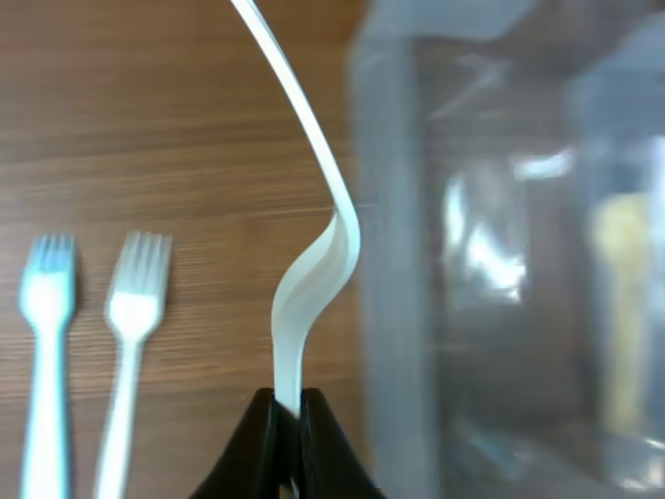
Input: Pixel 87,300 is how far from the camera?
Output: Maybe 9.7 inches.
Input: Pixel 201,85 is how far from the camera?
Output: Maybe 10.8 inches.
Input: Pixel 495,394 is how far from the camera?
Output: Maybe 11.9 inches.
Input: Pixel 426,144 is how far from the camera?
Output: Maybe 12.0 inches.
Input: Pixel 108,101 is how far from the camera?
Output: Maybe 10.2 inches.
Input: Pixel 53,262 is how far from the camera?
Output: Maybe 9.4 inches.
